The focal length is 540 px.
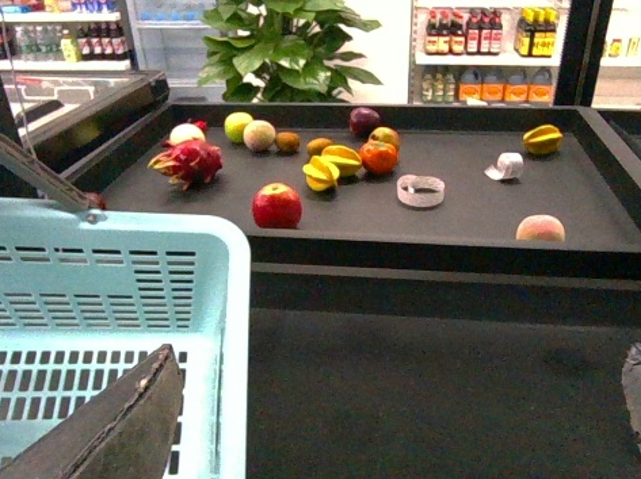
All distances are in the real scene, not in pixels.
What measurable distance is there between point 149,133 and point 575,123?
1.10 meters

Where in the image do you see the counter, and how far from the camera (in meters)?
[590, 196], 1.085 meters

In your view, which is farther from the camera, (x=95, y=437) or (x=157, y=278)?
(x=157, y=278)

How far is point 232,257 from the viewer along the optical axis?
41.3cm

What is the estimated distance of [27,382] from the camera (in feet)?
1.71

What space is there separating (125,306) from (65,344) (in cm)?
8.0

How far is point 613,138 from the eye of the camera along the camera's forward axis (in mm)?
1201

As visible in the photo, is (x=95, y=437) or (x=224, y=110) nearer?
(x=95, y=437)

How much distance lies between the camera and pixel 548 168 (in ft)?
3.96

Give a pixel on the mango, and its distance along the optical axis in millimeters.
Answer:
[237,125], 1370 millimeters

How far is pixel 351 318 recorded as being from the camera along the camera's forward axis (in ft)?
2.57

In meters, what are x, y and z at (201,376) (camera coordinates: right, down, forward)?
(-0.115, 0.133, 0.527)

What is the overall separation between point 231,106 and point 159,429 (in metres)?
1.48

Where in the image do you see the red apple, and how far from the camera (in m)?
(274, 204), 0.988 m

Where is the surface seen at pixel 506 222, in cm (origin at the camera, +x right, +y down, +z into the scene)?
(35.3, -3.2, 101.0)

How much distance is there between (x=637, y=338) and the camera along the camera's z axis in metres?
0.71

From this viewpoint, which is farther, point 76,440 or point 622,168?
point 622,168

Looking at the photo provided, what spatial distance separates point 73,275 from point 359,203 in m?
0.69

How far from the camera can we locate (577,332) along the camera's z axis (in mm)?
732

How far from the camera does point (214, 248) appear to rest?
439 mm
